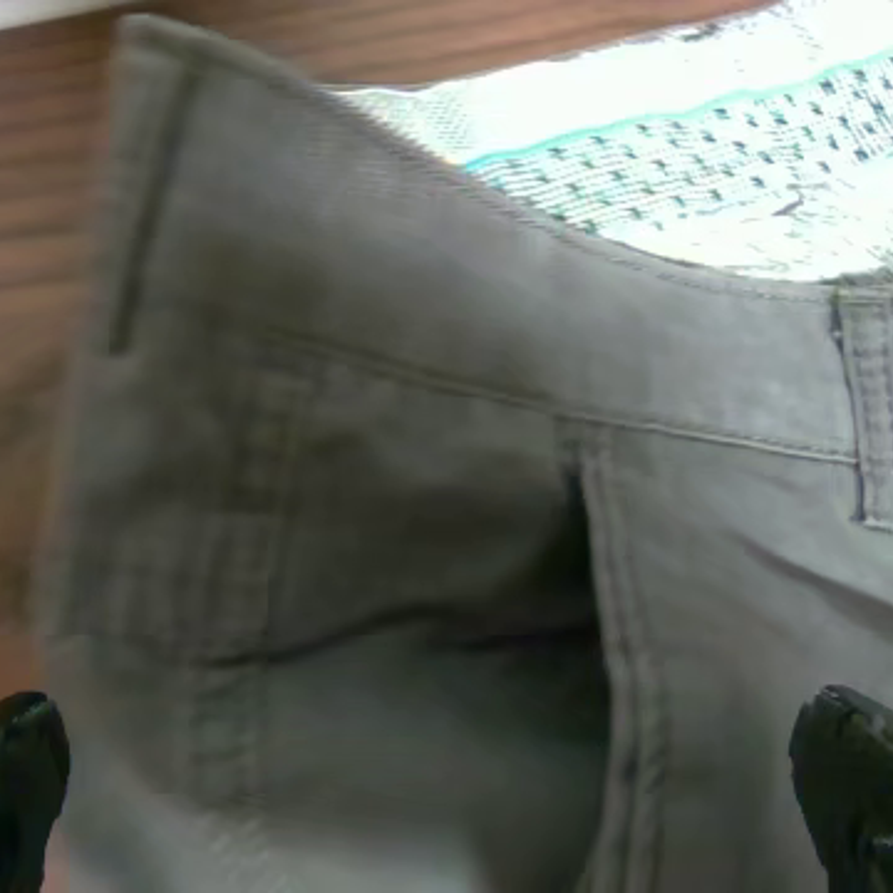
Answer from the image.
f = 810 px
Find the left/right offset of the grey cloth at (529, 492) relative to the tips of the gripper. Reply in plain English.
0.8 inches to the right to line up with the grey cloth at (529, 492).
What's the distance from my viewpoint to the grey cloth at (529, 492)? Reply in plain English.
Roughly 6.3 inches from the viewpoint.
